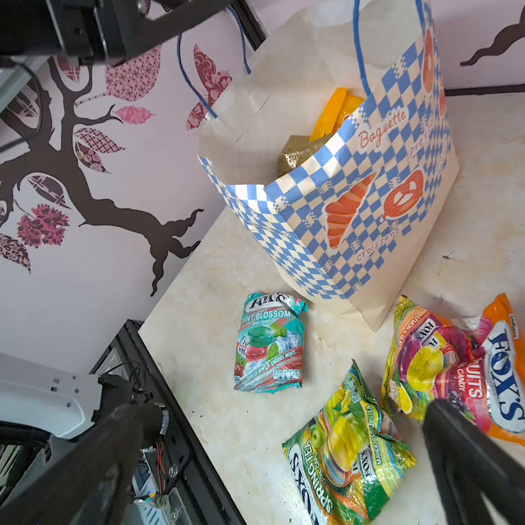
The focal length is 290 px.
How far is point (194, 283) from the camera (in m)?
0.681
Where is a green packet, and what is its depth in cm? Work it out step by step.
Location: (350, 458)
Edge pixels: (295, 482), (391, 422)
Span in the image = sqrt((391 - 295)^2 + (482 - 422)^2) = 113 px
Physical span: about 12.6 cm
Distance = focal length * physical span / span in the image = 290 * 12.6 / 113 = 32.3 cm
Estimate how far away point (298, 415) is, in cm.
40.4
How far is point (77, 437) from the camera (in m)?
0.467
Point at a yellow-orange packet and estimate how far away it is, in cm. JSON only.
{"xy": [464, 362], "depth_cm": 29.9}
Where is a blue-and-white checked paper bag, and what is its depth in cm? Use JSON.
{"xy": [388, 146], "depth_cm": 24.3}
